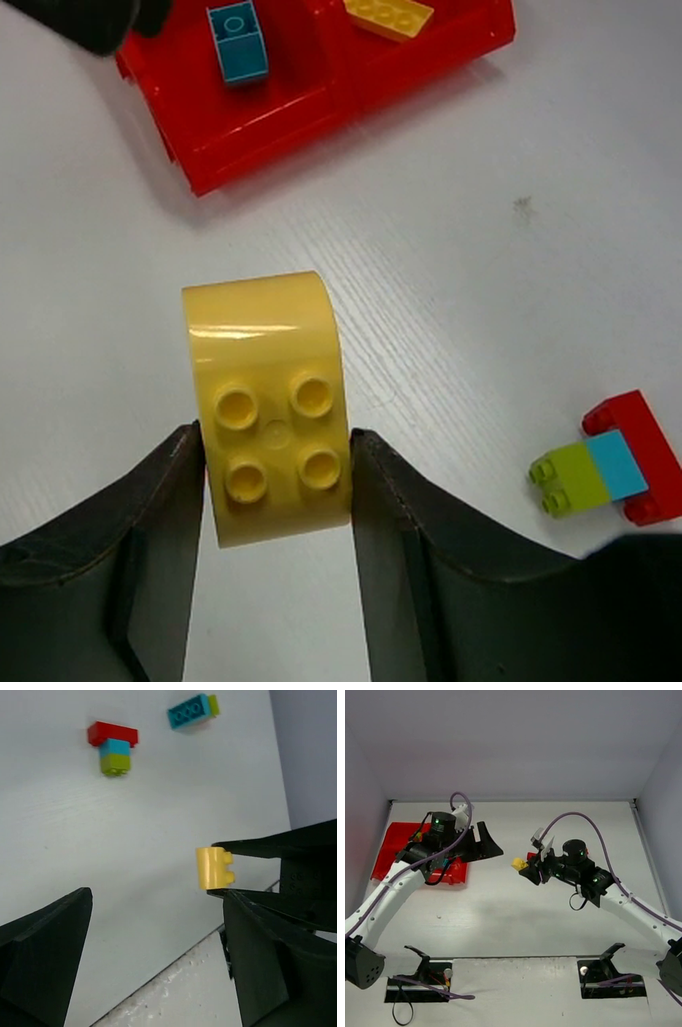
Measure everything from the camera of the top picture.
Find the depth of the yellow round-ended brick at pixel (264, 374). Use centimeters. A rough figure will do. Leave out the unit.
13
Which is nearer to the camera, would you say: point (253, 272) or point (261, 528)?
point (261, 528)
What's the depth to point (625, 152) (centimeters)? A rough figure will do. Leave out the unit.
43
